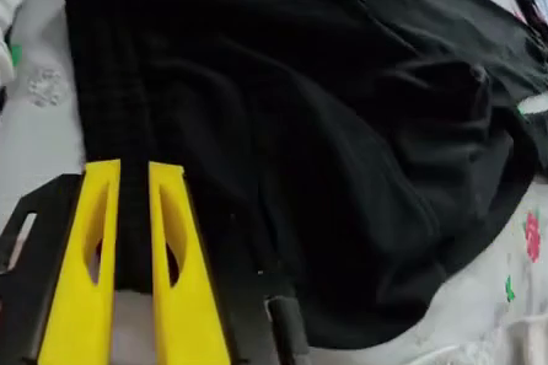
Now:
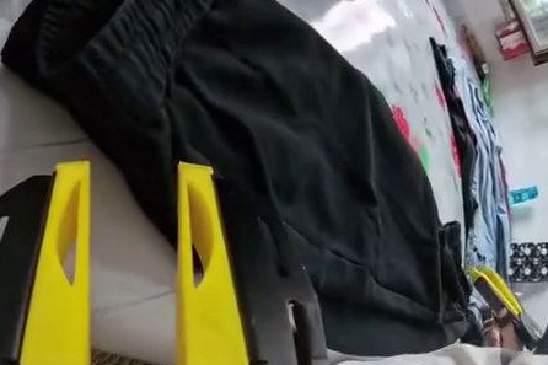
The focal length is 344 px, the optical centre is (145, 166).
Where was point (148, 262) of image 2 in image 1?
hidden
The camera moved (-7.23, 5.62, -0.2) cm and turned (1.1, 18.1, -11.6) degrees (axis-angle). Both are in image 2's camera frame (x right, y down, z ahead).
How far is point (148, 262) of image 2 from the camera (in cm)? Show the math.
In image 1: hidden, so can't triangulate
Estimated depth ≈ 26.9 cm
